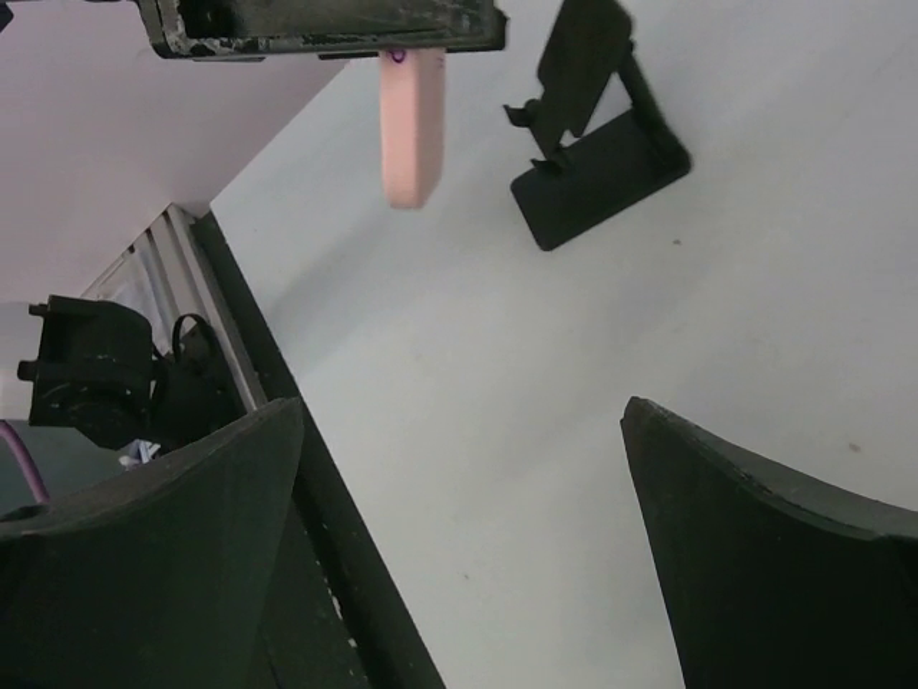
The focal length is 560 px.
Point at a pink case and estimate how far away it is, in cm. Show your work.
Location: (412, 89)
Opposite edges: (412, 50), (412, 207)
Apparent size = 207 - 50 = 157 px
Physical size: about 4.7 cm
Depth = focal length * physical size / apparent size = 560 * 4.7 / 157 = 16.8 cm
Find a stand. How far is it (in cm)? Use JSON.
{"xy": [584, 183], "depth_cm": 39.6}
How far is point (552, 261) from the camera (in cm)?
38.9
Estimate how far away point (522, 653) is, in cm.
30.1
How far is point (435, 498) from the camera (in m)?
0.359
